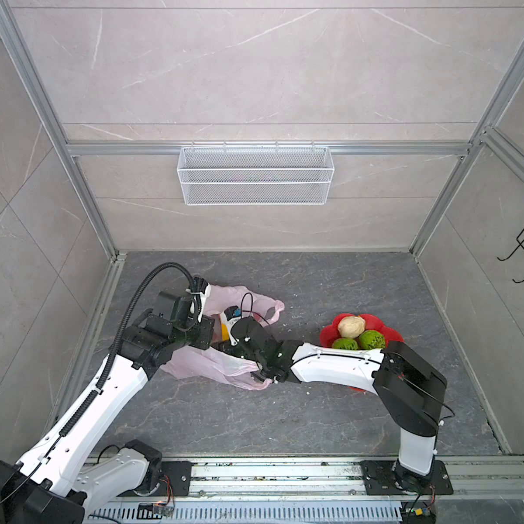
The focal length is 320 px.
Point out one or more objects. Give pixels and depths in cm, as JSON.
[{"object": "white wire mesh basket", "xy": [202, 181], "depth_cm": 95.5}, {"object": "aluminium mounting rail", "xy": [214, 480], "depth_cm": 76.2}]
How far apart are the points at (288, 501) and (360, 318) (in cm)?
51.5
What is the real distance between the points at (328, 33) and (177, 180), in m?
0.51
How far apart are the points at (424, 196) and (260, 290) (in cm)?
64.7
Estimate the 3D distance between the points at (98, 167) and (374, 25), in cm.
84.4
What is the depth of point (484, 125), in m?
0.88
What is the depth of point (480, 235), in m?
0.94
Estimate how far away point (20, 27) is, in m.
0.73
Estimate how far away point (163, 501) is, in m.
0.73
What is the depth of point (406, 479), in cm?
64.9
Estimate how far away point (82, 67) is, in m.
0.79
